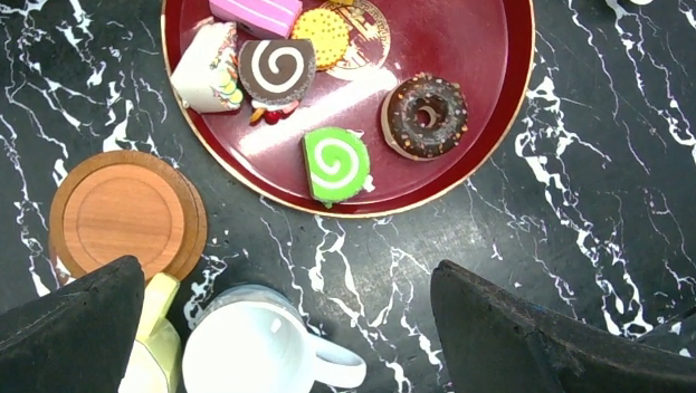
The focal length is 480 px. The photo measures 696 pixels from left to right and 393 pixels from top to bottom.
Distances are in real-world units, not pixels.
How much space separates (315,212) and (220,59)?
136mm

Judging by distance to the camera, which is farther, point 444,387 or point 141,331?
point 444,387

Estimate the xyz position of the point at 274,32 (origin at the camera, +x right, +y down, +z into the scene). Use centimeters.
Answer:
(-5.7, -12.6, 37.1)

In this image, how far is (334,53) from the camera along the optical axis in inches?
15.60

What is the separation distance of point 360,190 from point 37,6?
0.30 m

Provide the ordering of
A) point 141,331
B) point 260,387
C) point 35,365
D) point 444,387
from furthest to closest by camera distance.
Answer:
point 444,387
point 260,387
point 141,331
point 35,365

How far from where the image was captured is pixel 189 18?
1.263 feet

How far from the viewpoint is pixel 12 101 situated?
1.183 feet

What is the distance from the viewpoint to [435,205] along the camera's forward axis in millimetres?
429

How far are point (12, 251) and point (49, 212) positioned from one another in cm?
4.3

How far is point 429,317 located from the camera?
428 mm

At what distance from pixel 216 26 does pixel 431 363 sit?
13.24 inches

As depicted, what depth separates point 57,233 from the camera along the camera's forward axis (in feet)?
1.09

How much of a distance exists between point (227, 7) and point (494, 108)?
23.8cm

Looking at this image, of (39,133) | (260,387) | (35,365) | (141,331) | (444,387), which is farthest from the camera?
(444,387)

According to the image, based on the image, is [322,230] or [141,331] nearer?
[141,331]

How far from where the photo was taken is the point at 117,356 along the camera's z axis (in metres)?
0.12

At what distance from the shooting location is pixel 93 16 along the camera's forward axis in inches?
14.71

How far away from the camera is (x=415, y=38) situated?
42.3cm

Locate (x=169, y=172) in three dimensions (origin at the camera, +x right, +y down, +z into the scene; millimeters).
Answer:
(-134, -18, 351)

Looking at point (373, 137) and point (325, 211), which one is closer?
point (325, 211)

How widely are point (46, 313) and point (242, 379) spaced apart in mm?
252

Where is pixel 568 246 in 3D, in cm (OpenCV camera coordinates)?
(19.5, 4.5, 45.3)
